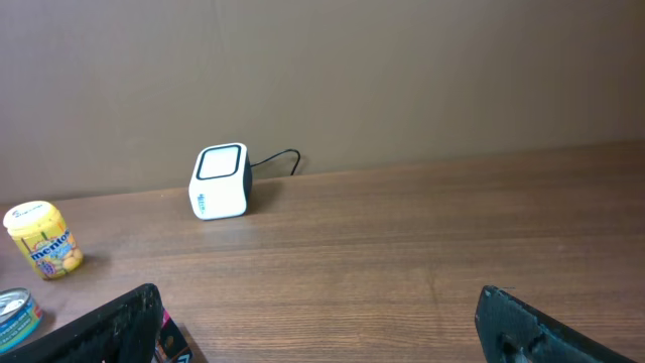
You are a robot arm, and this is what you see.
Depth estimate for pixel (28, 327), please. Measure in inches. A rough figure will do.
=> The camera is 14 inches from pixel (28, 327).
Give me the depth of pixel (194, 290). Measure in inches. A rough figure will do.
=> It's about 15 inches away.
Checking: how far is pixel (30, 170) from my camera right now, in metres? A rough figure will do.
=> It's about 0.71 metres away.
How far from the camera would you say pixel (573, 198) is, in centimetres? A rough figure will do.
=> It's roughly 44 centimetres from the lens.
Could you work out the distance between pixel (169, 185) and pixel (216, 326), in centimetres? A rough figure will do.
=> Around 44 centimetres, point to point.
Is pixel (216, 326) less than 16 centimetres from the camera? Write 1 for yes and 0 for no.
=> 0
